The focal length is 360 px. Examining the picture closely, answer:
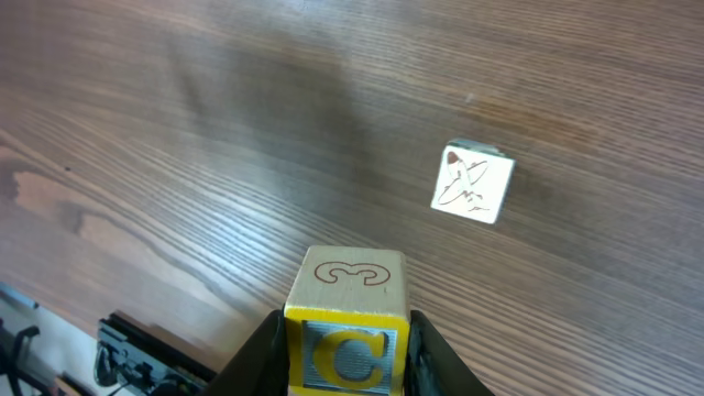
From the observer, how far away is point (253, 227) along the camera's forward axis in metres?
0.352

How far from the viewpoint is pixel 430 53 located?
10.54 inches

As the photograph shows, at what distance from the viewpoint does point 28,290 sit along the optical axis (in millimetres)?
507

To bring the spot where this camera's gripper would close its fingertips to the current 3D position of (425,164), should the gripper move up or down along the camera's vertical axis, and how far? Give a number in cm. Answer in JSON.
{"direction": "up", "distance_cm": 6.1}

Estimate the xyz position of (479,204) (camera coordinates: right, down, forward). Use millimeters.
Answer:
(59, 3, 162)

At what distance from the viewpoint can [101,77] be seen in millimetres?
381

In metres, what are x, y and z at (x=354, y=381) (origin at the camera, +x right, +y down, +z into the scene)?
(0.002, 0.046, 0.089)

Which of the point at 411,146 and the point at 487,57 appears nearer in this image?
the point at 487,57

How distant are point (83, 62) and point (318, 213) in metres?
0.315

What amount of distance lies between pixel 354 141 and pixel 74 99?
1.111 feet

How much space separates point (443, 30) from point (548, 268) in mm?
195

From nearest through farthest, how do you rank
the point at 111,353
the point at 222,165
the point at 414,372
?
the point at 414,372
the point at 222,165
the point at 111,353

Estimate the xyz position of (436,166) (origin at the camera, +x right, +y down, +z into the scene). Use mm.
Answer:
(69, -24, 282)

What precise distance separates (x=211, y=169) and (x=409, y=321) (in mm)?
316

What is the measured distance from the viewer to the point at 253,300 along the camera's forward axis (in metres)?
0.371

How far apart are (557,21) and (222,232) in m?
0.336

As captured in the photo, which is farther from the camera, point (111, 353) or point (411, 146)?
point (111, 353)

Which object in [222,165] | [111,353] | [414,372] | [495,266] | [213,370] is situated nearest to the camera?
[414,372]

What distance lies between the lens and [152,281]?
416 millimetres

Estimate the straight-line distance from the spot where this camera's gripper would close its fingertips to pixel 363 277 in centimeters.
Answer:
1.4

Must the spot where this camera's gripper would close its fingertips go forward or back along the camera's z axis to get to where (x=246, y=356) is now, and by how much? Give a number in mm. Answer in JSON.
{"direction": "back", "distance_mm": 27}

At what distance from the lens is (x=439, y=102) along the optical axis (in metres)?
0.272

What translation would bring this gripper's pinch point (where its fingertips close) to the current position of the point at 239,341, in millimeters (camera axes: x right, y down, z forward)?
(-120, 124, 295)

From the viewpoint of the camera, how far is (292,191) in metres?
0.330

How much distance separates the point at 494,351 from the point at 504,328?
2.3 cm

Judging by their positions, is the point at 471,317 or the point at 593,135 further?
the point at 471,317

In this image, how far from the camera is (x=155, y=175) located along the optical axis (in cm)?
38.2
